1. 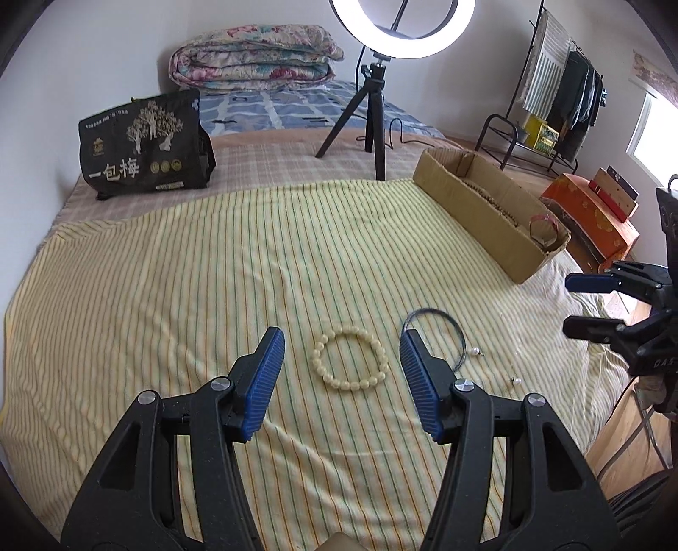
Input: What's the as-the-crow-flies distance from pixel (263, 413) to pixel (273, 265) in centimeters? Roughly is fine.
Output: Roughly 19 centimeters
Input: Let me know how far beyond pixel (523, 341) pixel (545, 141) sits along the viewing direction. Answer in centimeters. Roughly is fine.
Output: Roughly 130 centimeters
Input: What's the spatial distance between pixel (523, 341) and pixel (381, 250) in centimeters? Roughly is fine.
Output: Roughly 21 centimeters
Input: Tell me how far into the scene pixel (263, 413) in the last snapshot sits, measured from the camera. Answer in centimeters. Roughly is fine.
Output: Roughly 8 centimeters
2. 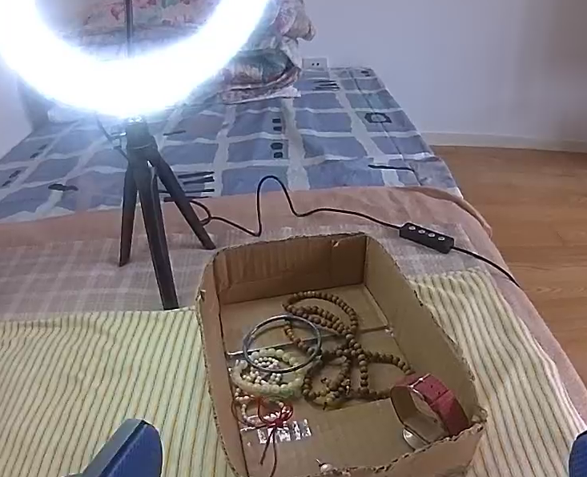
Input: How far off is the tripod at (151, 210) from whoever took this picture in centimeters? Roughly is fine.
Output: Roughly 50 centimeters
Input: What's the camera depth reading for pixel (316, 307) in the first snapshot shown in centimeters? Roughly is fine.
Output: Roughly 23 centimeters
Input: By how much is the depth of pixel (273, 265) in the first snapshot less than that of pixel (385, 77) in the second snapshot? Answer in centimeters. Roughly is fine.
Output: 146 centimeters
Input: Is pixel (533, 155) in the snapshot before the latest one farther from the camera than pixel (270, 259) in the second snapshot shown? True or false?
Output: True
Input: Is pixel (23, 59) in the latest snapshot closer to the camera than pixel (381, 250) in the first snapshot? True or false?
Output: False
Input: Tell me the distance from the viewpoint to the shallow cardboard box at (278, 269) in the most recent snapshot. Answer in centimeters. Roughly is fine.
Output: Roughly 50 centimeters
